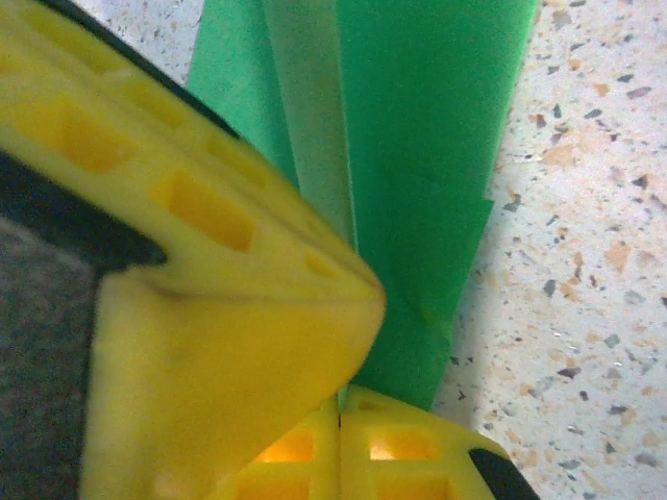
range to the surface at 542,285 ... 3.0 inches
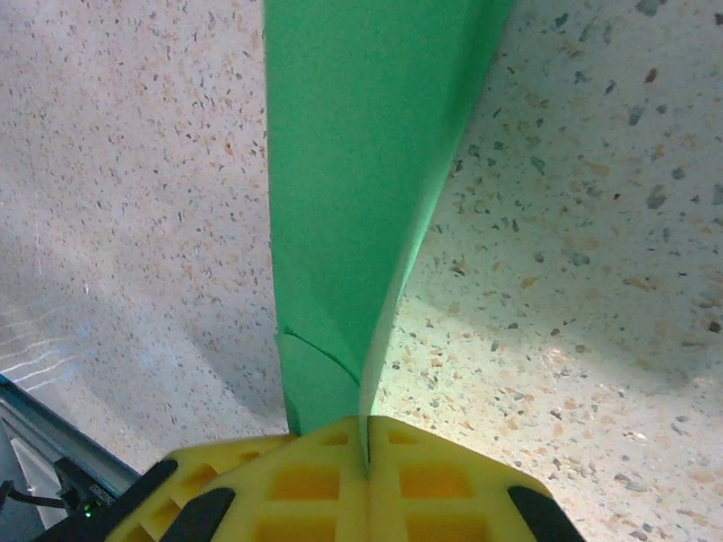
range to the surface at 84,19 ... 7.3 inches
